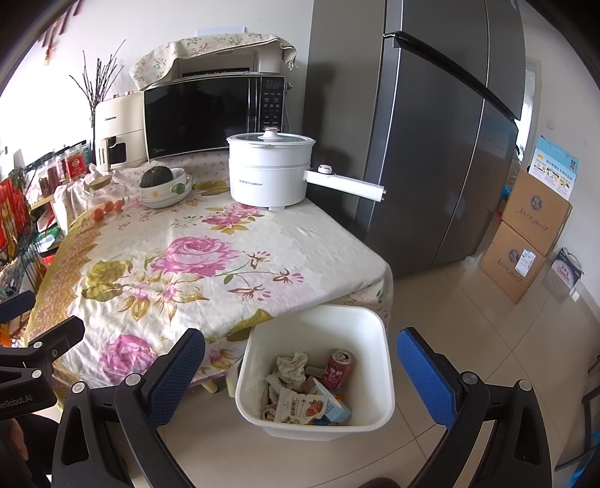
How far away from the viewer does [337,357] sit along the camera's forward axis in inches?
17.71

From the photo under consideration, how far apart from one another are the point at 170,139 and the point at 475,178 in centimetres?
107.8

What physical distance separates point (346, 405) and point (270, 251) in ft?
1.23

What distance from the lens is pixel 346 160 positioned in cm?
65.1

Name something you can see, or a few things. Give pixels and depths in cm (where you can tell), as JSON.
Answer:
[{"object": "crumpled tissue", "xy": [291, 366], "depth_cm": 48.0}, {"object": "red can", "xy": [338, 368], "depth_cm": 43.9}, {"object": "white bin", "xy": [375, 330], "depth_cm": 38.5}, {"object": "glass jar", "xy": [105, 191]}, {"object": "snack pouch", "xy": [300, 407], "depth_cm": 39.7}, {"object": "table", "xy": [187, 270], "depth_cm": 37.2}]

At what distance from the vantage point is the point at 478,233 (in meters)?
0.91

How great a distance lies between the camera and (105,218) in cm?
50.4

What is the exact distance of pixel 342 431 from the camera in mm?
237

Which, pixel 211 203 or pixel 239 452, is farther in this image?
pixel 211 203

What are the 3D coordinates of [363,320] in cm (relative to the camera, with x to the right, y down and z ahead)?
(11.5, 10.4, 41.1)

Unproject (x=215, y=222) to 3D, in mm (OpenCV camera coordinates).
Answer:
(-203, -99, 514)

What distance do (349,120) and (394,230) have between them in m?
0.36

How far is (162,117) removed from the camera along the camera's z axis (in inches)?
19.56

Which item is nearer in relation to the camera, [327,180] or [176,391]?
[176,391]

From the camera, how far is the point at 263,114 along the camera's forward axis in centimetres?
60.7

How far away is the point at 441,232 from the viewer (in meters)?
0.76

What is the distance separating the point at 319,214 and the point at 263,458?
0.61m

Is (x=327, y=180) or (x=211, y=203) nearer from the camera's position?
(x=327, y=180)
